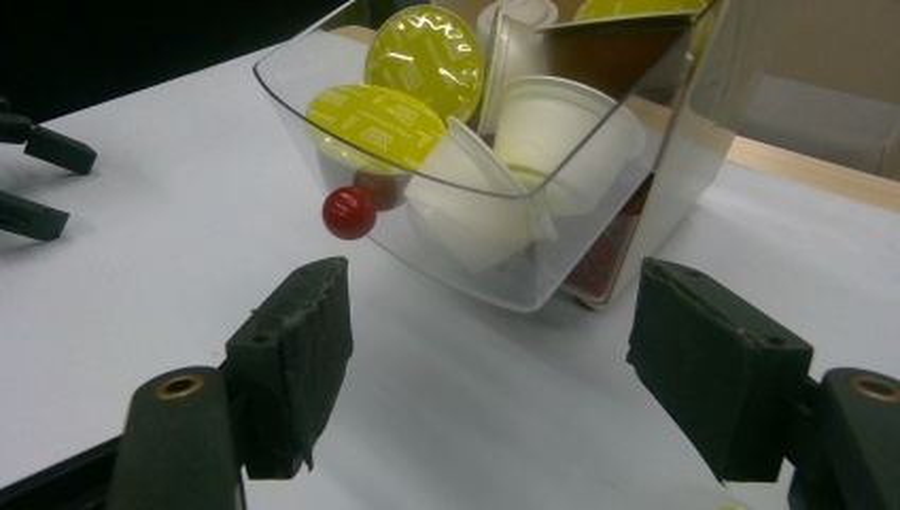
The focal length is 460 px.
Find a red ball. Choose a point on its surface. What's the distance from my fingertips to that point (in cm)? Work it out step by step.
Where the fingertips would meet: pixel (485, 281), depth: about 11.2 cm
Red ball: pixel (349, 207), depth: about 14.5 cm
Ahead = object depth - fingertip depth = 14.5 - 11.2 = 3.3 cm
Right of the fingertips: about -4.0 cm
Down from the fingertips: about -2.1 cm
Straight-line distance = sqrt(ahead^2 + right^2 + down^2) = sqrt(3.3^2 + (-4.0)^2 + (-2.1)^2) = 5.6 cm
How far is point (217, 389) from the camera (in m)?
0.06
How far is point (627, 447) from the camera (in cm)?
20.7
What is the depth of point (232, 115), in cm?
43.6
